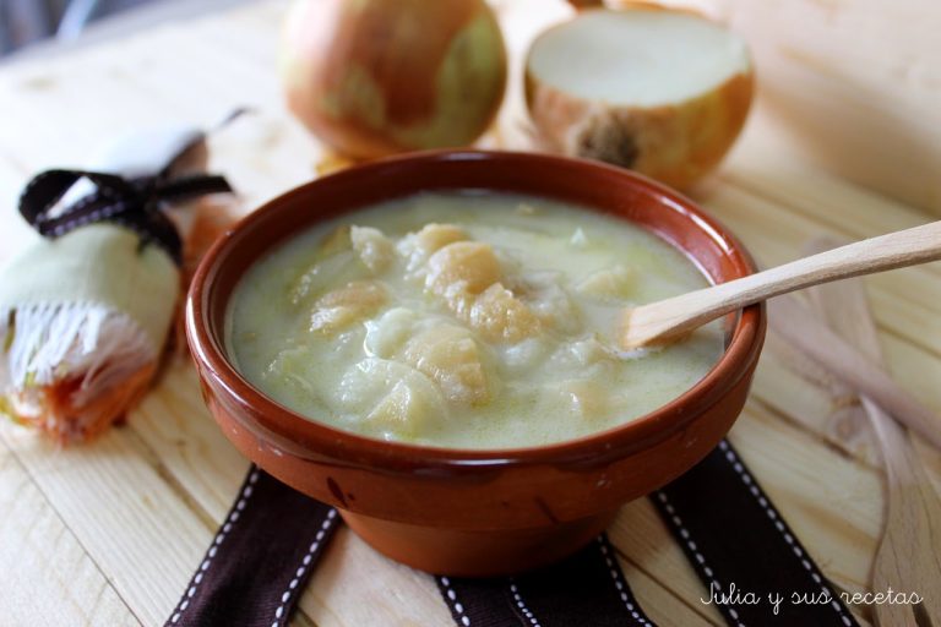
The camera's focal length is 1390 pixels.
Q: does the clay bowl rim sit further than 0.2 meters away from the lens
A) No B) Yes
A: B) Yes
Q: Estimate the distance between the camera and the black ribbon bow.
A) 0.450 meters B) 0.913 meters C) 1.854 meters
A: A) 0.450 meters
Q: Please give distance of the black ribbon bow at 115,202 from the clay bowl rim at 469,458.
A) 0.194 meters B) 0.409 meters
A: A) 0.194 meters
